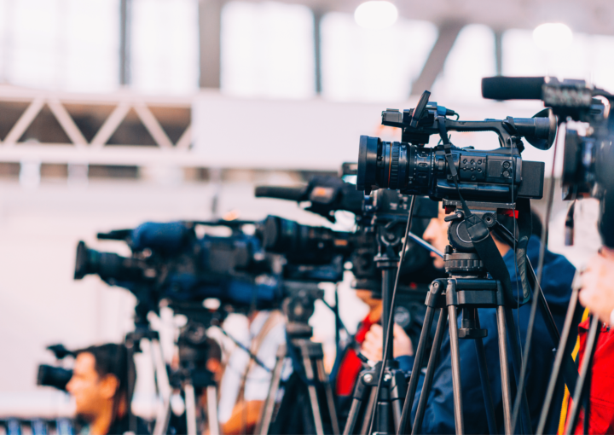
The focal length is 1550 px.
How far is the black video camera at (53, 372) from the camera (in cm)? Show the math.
Endpoints: (61, 343), (51, 386)
Actual span ~ 12.8 cm
Span in pixels = sqrt((61 - 51)**2 + (386 - 343)**2) = 44 px
Depth = focal length * actual span / span in pixels = 1550 * 12.8 / 44 = 450.9 cm
